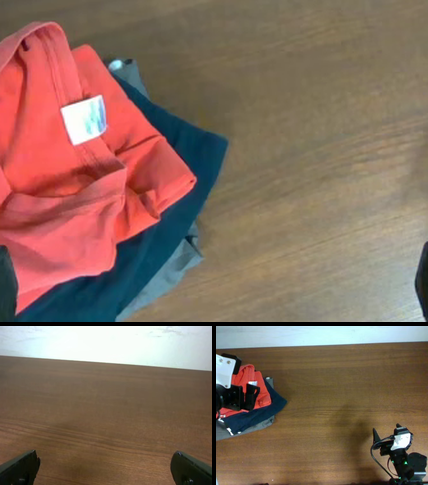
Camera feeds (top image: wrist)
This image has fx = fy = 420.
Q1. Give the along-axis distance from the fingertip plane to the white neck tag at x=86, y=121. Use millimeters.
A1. 251 millimeters

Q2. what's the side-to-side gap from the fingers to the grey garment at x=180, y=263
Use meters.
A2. 0.040 meters left

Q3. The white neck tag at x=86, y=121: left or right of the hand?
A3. left

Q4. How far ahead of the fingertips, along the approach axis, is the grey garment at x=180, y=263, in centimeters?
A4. 24.9 centimeters

